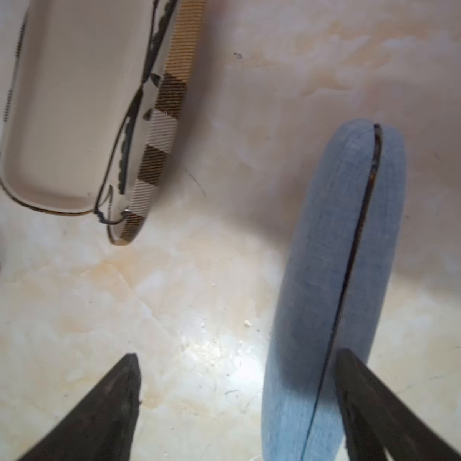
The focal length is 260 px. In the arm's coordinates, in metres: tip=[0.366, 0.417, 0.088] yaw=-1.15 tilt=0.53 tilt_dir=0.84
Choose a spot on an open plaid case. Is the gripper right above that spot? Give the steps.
Open plaid case: pixel (86, 120)
Where the gripper would land: (261, 313)
Offset right in the picture ≈ -0.113 m
Offset up in the picture ≈ 0.118 m
Picture right, in the arm's axes = (cos(yaw), sin(yaw)) = (cos(-1.15), sin(-1.15)) = (0.408, -0.913)
Picture up, in the arm's axes = (-sin(yaw), cos(yaw)) = (0.913, 0.408)
Move = offset right · picture right + offset up · picture up = -0.113 · (0.408, -0.913) + 0.118 · (0.913, 0.408) = (0.062, 0.151) m
New position = tip + move = (0.366, 0.417) + (0.062, 0.151) = (0.428, 0.568) m
Distance to move = √(0.062² + 0.151²) = 0.163 m
Lined up (within 0.02 m)? 0.163 ≥ 0.02, so no
